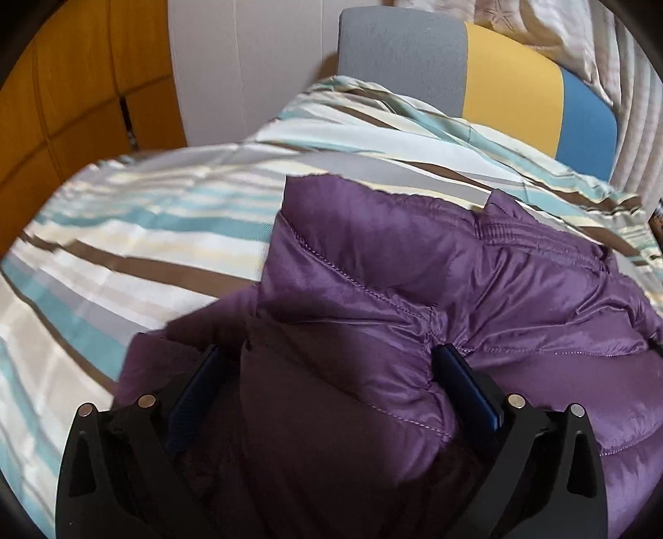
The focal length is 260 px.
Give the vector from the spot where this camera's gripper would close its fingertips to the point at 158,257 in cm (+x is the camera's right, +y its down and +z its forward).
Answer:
(-13.0, -5.0, 3.0)

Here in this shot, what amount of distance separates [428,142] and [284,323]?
36.9 cm

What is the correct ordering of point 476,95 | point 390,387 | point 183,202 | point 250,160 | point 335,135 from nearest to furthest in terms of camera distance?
point 390,387
point 183,202
point 250,160
point 335,135
point 476,95

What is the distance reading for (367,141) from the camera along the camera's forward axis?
327 mm

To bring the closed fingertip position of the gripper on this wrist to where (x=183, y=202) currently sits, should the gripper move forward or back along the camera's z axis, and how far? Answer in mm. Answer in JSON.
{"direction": "forward", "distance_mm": 71}

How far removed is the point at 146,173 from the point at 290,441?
354 millimetres

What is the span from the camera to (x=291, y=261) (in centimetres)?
11.4

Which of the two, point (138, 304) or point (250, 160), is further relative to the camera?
point (250, 160)

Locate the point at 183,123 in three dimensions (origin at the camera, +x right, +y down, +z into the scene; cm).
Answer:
(-85.5, -88.4, 109.4)

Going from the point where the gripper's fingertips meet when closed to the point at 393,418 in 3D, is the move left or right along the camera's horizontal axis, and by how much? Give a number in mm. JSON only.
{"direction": "right", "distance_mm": 22}

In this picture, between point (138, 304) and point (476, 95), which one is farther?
point (476, 95)

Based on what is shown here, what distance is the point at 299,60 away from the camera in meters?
0.792

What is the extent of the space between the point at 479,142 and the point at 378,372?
2.359 feet

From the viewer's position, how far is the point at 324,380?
9.2 cm

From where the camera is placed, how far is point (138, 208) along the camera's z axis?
199mm

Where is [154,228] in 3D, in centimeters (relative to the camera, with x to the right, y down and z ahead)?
(-15.5, -4.3, 18.2)

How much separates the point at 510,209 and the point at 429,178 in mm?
115

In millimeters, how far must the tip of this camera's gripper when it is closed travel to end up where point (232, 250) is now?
92

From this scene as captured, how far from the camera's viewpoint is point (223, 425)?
82 millimetres

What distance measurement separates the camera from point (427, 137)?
34.6cm

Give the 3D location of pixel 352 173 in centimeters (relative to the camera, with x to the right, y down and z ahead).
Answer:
(2.0, -10.2, 23.6)

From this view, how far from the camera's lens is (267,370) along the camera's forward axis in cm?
9.3

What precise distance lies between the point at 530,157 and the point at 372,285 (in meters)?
0.825

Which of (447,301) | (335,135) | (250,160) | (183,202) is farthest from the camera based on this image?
(335,135)

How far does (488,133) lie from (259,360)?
0.796 meters

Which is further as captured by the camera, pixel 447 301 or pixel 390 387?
pixel 447 301

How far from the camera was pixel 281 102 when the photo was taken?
96.3cm
